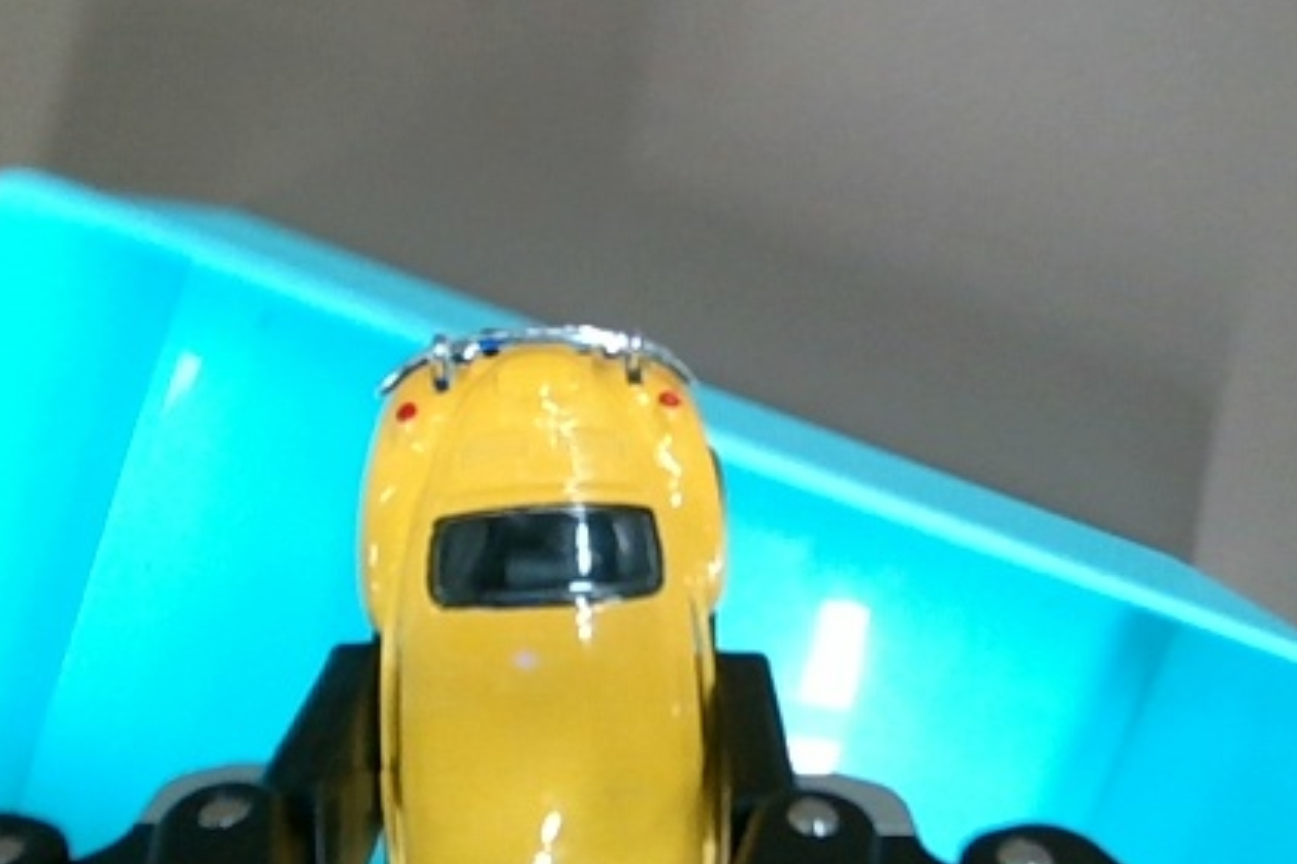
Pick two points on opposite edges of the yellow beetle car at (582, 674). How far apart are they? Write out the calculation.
Real size ≈ 3.9 cm
Endpoints: (383, 677), (714, 673)
Size in pixels = √((714 − 383)² + (677 − 673)²) = 331 px
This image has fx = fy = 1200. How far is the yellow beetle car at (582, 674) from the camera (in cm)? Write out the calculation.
Depth = focal length × real size ÷ size in pixels = 1200 × 3.9 ÷ 331 = 14.1 cm
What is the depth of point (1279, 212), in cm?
32.2
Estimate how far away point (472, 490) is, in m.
0.143
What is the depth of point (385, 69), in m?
0.331
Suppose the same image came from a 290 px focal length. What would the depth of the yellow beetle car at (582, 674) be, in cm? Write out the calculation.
Depth = focal length × real size ÷ size in pixels = 290 × 3.9 ÷ 331 = 3.4 cm
